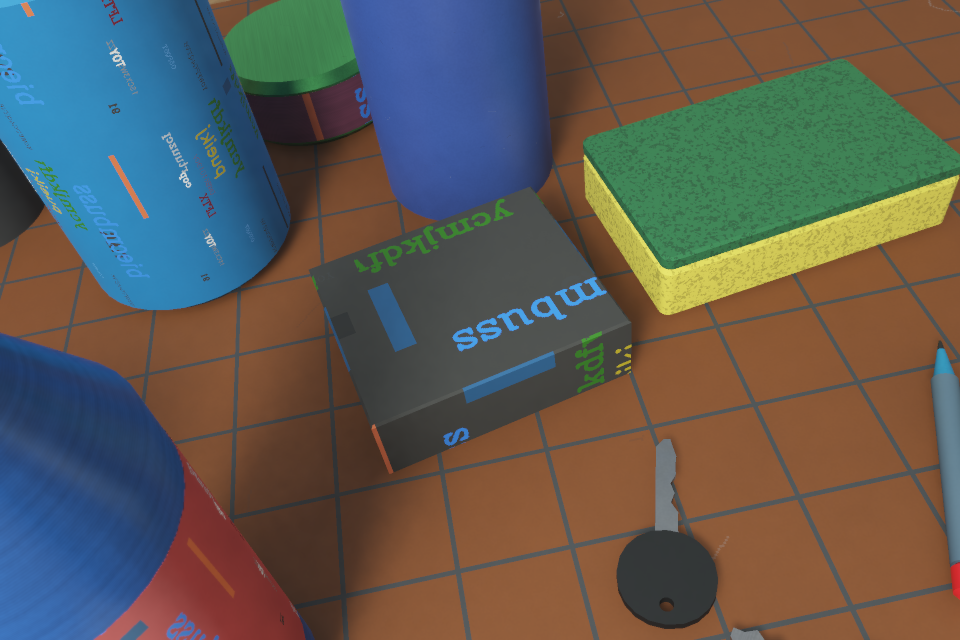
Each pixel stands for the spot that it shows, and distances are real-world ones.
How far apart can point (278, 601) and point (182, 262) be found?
0.15m

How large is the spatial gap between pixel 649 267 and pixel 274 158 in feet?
0.63

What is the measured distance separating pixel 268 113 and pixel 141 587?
27.3 cm

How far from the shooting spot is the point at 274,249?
1.114 ft

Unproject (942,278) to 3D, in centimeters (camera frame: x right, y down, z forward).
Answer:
(16.2, -1.5, 29.7)

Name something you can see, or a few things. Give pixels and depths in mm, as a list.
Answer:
- key (666, 562): 239 mm
- can (300, 72): 374 mm

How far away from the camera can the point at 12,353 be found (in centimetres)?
13.7

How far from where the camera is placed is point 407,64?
295 mm

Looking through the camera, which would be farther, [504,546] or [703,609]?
[504,546]

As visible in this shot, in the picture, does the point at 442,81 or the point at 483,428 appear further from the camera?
the point at 442,81

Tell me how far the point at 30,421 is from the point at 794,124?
277 mm

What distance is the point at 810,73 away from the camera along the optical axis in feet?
1.10

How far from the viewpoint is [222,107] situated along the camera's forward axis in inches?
11.57

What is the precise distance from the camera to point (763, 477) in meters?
0.26

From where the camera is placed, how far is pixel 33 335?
33.7cm

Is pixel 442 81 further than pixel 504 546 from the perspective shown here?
Yes

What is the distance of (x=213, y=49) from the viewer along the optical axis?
286 mm

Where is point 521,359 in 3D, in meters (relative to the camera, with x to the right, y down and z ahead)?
(0.013, 0.012, 0.262)
